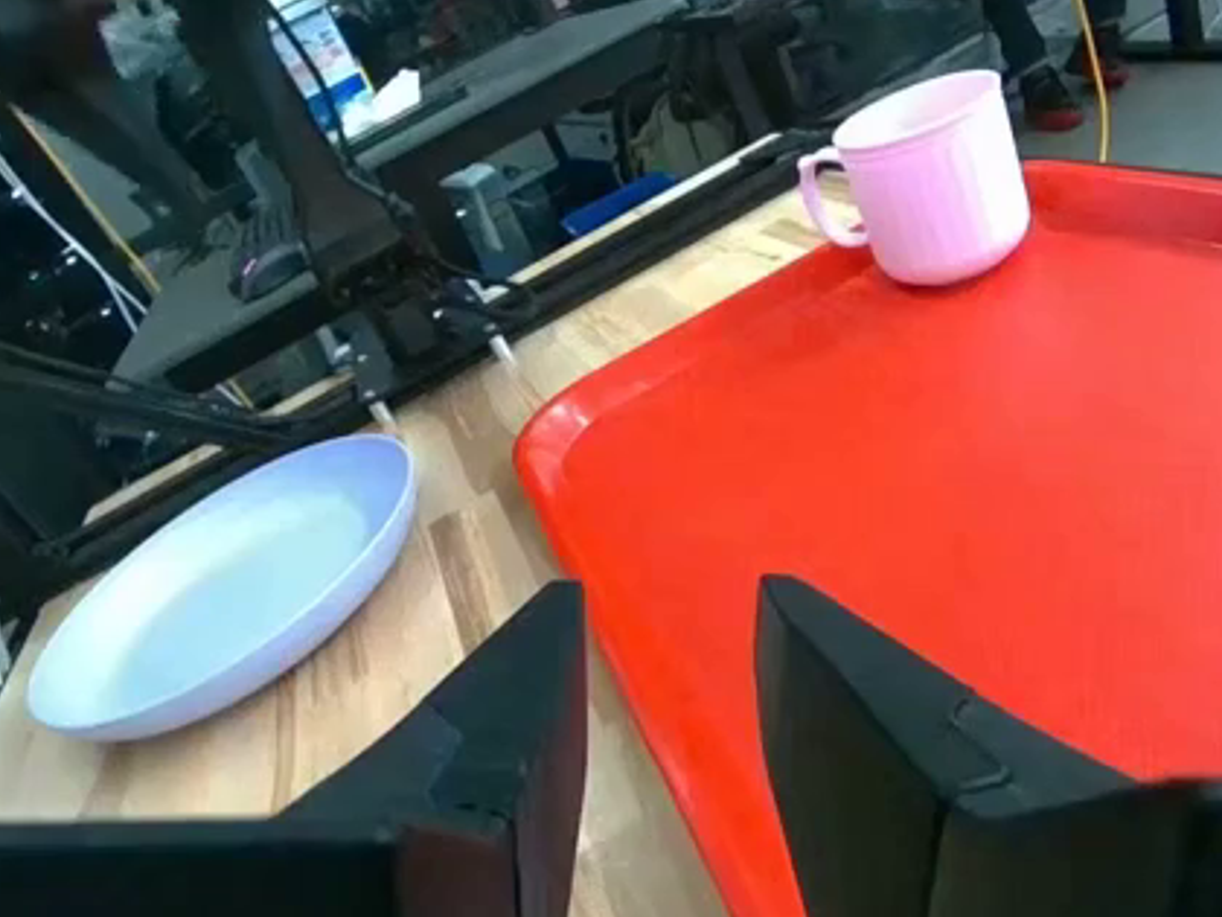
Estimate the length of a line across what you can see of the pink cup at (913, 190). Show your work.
Actual span: about 11.3 cm
Endpoints: (890, 95), (937, 285)
Apparent span = sqrt((937 - 890)^2 + (285 - 95)^2) = 196 px
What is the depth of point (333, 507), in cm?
63.9
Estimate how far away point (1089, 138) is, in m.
2.687
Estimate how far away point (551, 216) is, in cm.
416.1
